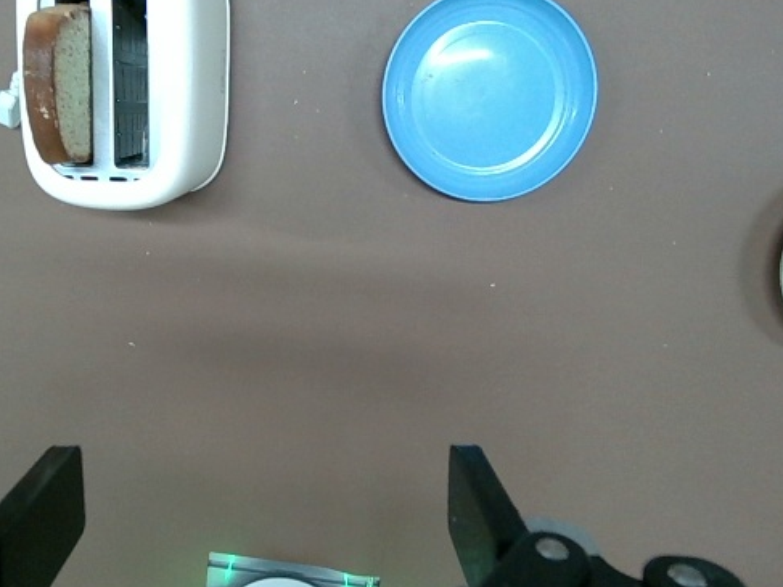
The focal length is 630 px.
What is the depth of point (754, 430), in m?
0.649
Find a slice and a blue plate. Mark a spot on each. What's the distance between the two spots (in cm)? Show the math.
Slice: pixel (57, 32), depth ~ 39.0 cm
Blue plate: pixel (489, 76), depth ~ 58.6 cm
Gap in the image plane ~ 33.0 cm
Depth gap = 58.6 - 39.0 = 19.6 cm
Total distance = sqrt(gap in the image plane**2 + depth gap**2) = sqrt(33.0**2 + 19.6**2) = 38.4 cm
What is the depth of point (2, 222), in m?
0.639
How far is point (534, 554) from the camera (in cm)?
10.3
